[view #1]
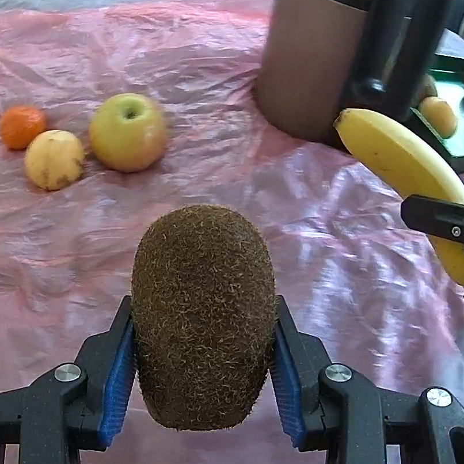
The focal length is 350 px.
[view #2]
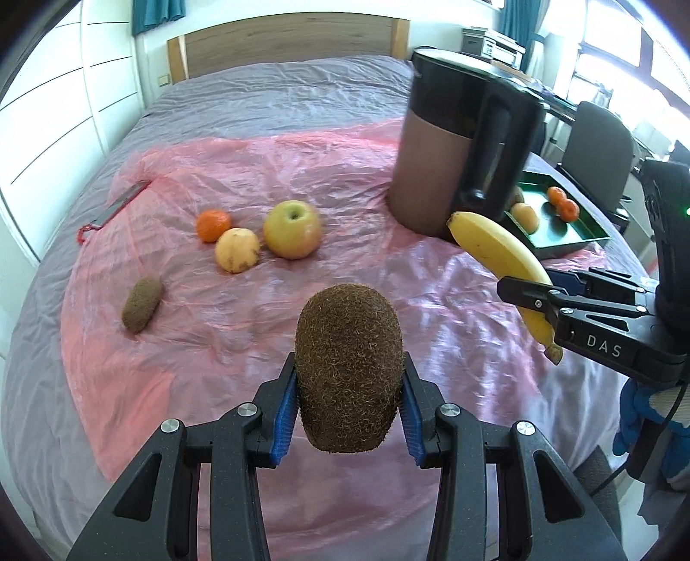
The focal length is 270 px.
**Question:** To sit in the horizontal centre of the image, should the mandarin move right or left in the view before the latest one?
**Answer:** right

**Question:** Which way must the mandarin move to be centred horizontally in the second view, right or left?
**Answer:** right

